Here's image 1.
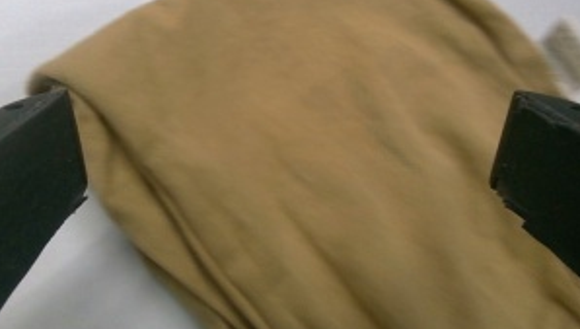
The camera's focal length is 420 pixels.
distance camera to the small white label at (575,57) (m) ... 0.159
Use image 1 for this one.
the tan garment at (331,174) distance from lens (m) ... 0.144
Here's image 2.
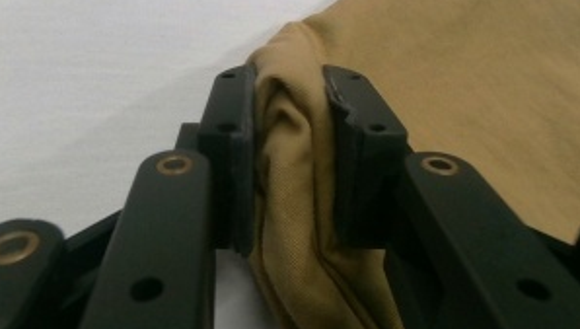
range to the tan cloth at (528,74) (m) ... 0.118
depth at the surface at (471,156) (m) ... 0.104
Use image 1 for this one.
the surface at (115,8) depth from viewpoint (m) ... 0.158
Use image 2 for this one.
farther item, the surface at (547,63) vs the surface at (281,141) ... surface at (547,63)
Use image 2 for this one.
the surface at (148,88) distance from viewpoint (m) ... 0.104
